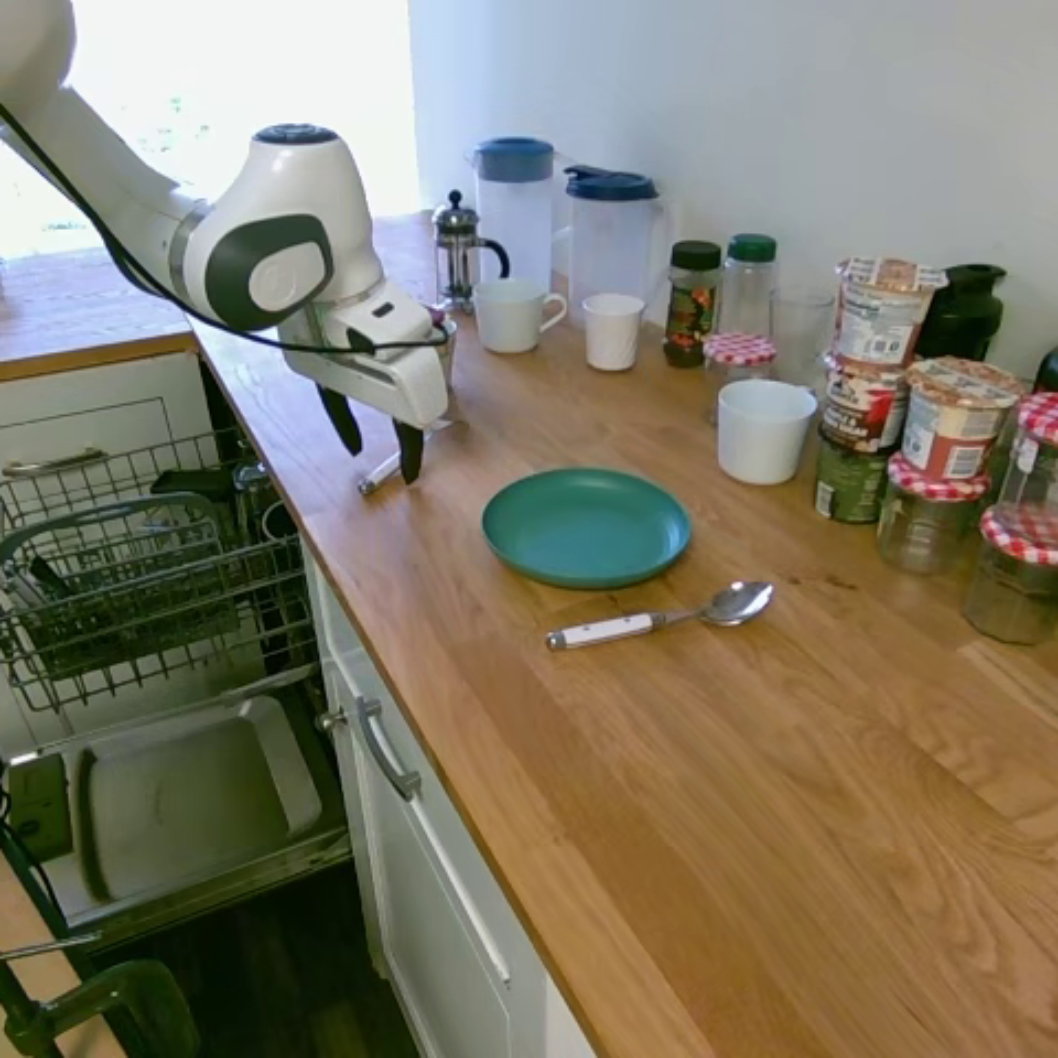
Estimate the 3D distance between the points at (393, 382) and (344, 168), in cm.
18.3
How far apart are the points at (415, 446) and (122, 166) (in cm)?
34.0
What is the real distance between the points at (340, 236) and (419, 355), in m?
0.118
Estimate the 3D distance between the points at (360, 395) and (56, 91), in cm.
35.9
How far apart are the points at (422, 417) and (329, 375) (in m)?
0.126
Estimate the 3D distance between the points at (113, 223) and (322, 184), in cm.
16.8
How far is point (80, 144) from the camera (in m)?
0.621
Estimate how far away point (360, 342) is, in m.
0.741
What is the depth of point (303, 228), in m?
0.658
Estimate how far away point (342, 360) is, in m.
0.812
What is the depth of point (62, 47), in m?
0.492
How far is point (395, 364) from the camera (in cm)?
74.6
